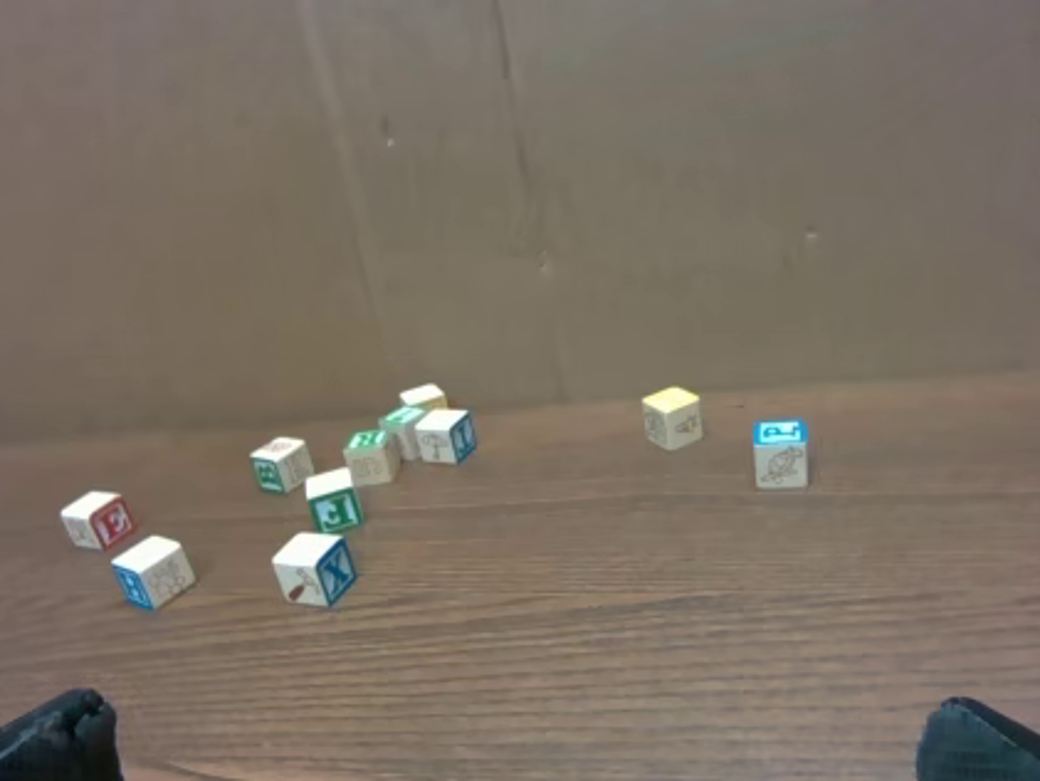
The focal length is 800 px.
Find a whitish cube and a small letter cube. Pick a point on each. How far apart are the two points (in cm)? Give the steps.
Whitish cube: pixel (779, 433), depth ≈ 47.5 cm
Small letter cube: pixel (154, 569), depth ≈ 47.6 cm
Difference across the image ≈ 38.0 cm
Depth difference = 47.6 − 47.5 = 0.1 cm
Total distance = √(difference across the image² + depth difference²) = √(38.0² + 0.1²) = 38.0 cm
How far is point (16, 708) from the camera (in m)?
0.419
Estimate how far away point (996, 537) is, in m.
0.403
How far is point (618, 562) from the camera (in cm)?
44.3
